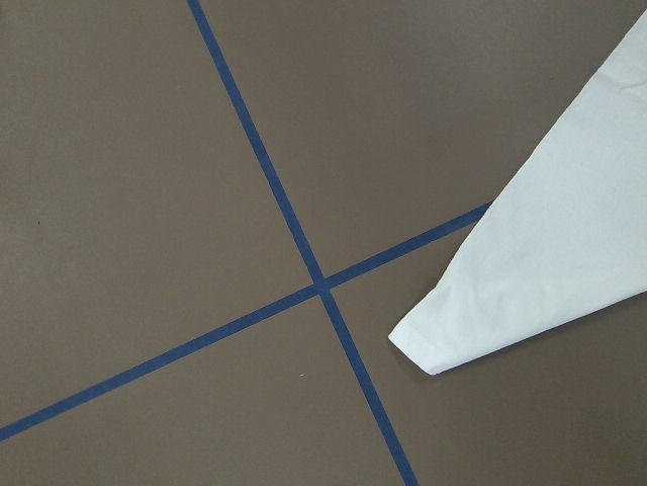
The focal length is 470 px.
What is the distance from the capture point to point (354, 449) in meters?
0.38

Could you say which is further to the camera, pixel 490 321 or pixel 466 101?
pixel 466 101

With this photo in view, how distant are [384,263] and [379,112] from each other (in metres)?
0.13

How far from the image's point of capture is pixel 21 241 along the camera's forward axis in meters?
0.42

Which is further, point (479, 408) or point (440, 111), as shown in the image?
point (440, 111)

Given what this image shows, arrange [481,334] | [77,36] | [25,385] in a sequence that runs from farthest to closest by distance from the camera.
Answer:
[77,36]
[25,385]
[481,334]

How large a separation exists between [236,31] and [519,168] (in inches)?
11.01

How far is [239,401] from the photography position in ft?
1.27

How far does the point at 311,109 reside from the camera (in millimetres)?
416

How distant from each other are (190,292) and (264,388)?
10.2 cm

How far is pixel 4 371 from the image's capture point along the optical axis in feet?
1.33

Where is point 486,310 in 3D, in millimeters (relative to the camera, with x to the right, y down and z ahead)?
(130, 52, 377)

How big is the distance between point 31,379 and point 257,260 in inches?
8.61

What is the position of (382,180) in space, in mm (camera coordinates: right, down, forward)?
(50, -56, 404)

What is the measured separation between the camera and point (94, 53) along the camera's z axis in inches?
17.19

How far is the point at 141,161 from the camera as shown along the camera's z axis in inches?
16.54

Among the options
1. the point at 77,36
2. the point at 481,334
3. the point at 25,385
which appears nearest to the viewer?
the point at 481,334

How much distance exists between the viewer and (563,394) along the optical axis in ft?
1.23

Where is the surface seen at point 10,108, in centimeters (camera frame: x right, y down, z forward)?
(-29.1, -12.7, 43.5)

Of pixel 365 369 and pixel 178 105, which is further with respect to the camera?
pixel 178 105

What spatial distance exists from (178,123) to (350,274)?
0.20 m

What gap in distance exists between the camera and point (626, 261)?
379 mm

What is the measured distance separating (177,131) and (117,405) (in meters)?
0.24
